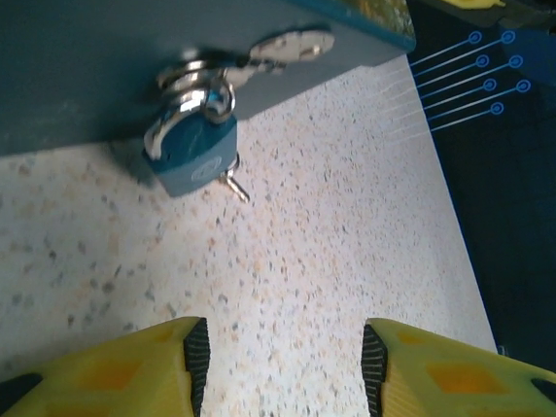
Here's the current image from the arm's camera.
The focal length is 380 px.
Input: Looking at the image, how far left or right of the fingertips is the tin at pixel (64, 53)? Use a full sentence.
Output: Lining my fingers up with the tin at pixel (64, 53) takes a sideways move of 3 cm left.
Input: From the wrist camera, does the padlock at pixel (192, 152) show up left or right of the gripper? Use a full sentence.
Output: Relative to the end effector, the padlock at pixel (192, 152) falls on the left.
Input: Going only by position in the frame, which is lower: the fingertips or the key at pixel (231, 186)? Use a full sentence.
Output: In the frame, the fingertips appear lower than the key at pixel (231, 186).
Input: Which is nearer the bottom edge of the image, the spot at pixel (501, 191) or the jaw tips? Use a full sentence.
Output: The jaw tips are closer to the bottom edge than the spot at pixel (501, 191).
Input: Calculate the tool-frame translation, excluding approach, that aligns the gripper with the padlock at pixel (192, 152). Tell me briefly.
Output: You'd move 2 cm left and 4 cm up.
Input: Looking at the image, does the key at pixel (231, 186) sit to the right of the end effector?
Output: No
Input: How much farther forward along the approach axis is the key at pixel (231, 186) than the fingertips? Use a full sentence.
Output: The forward distance from the fingertips along the approach axis to the key at pixel (231, 186) is 6 cm.
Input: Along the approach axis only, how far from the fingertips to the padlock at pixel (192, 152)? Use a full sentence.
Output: The approach-axis offset between the TCP and the padlock at pixel (192, 152) is 2 cm.
